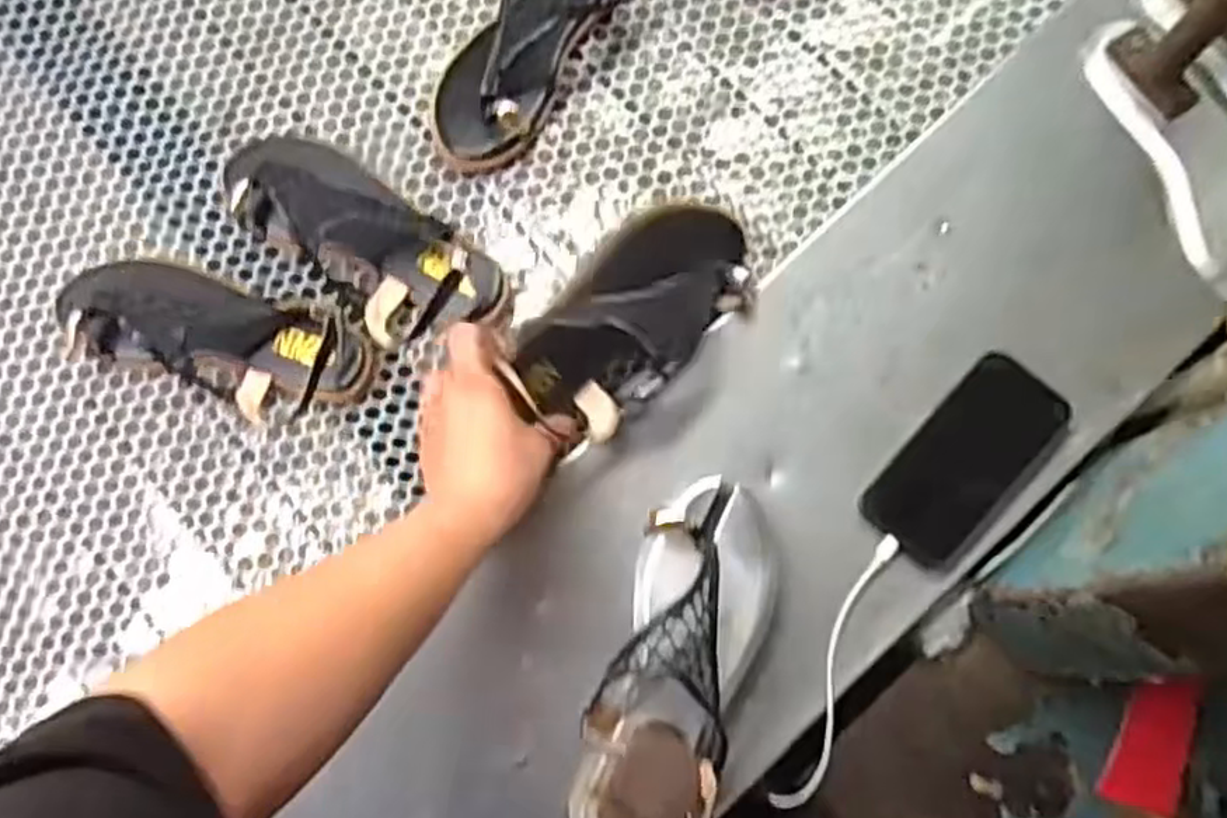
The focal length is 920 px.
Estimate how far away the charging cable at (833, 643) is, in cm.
61.4
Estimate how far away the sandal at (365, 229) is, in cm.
66.8
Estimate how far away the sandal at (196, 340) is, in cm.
66.4
